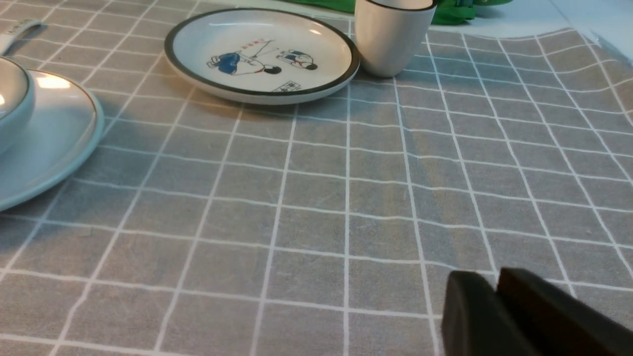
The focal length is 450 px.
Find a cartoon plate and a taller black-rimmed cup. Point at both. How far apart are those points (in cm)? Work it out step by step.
Cartoon plate: pixel (261, 60), depth ≈ 46.5 cm
Taller black-rimmed cup: pixel (393, 39), depth ≈ 43.9 cm
Difference across the image ≈ 13.3 cm
Depth difference = 46.5 - 43.9 = 2.6 cm
Distance = sqrt(difference across the image^2 + depth difference^2) = sqrt(13.3^2 + 2.6^2) = 13.6 cm
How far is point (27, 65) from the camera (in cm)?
41.9
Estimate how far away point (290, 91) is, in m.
0.393
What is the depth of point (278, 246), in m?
0.292
